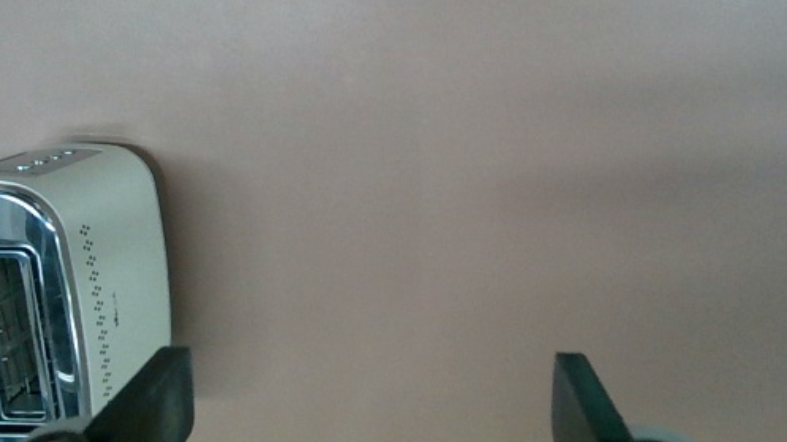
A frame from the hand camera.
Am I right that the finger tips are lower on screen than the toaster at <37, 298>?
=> yes
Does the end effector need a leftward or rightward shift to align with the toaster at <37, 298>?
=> left
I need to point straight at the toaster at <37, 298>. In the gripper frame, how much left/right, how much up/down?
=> left 29.1 cm / down 8.2 cm
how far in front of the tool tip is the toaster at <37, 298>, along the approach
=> 31.7 cm
